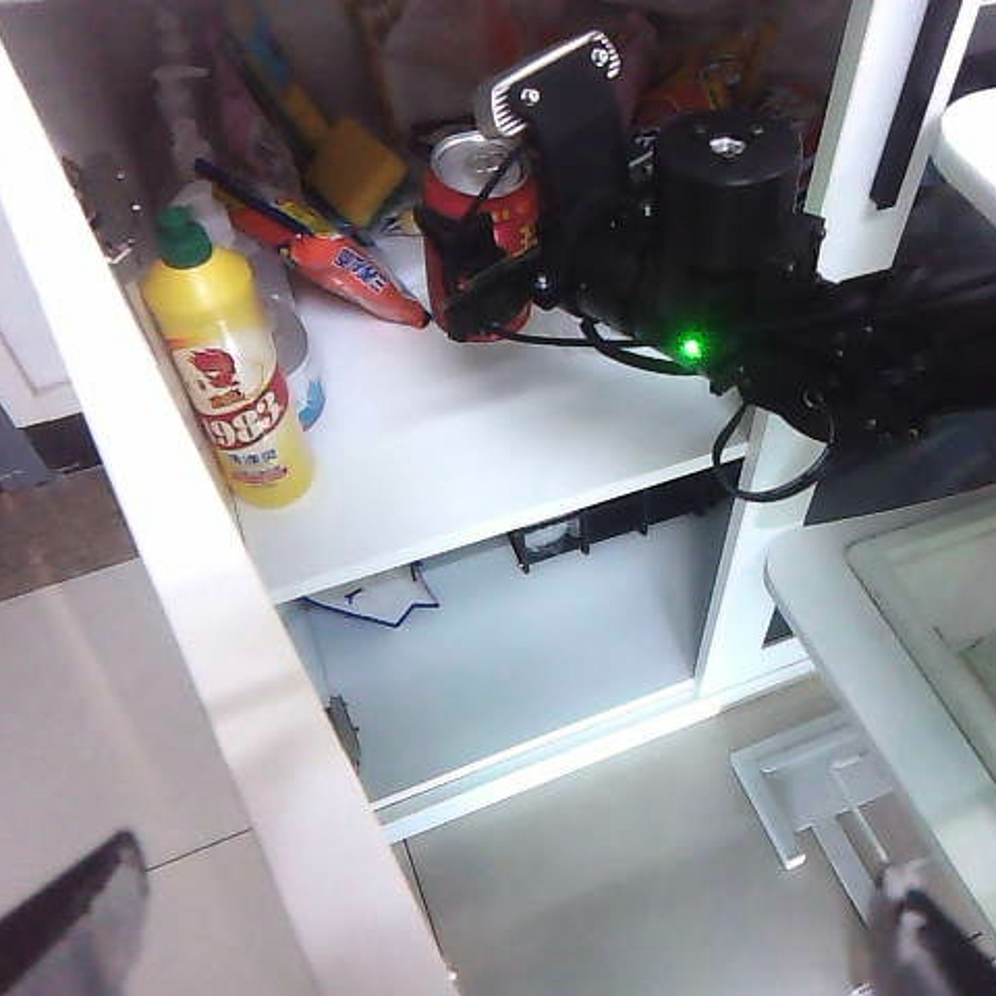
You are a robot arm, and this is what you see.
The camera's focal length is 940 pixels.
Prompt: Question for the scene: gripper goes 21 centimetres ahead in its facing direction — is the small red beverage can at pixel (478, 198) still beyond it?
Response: yes

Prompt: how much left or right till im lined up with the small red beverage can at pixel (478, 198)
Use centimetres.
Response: 5.5 centimetres left

